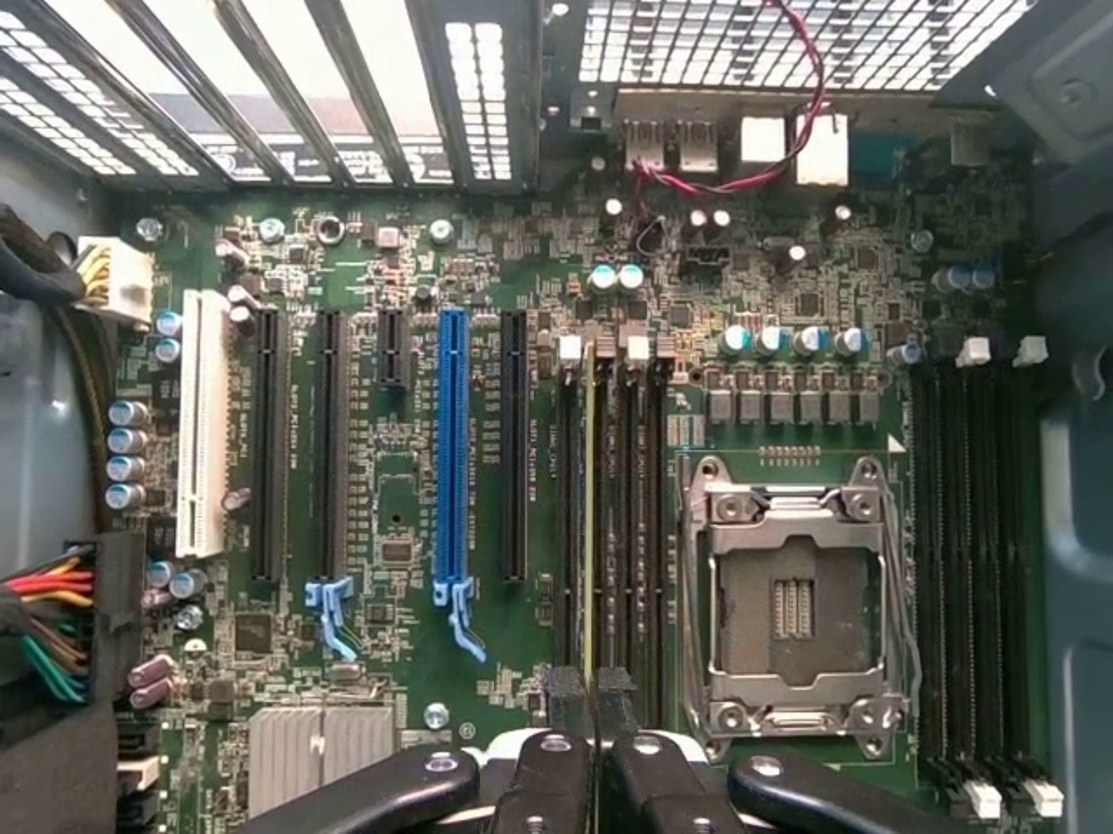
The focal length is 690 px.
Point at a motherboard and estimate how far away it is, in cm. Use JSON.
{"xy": [465, 447], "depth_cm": 23.2}
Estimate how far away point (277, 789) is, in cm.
22.0
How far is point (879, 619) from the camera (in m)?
0.24
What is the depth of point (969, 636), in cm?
23.6
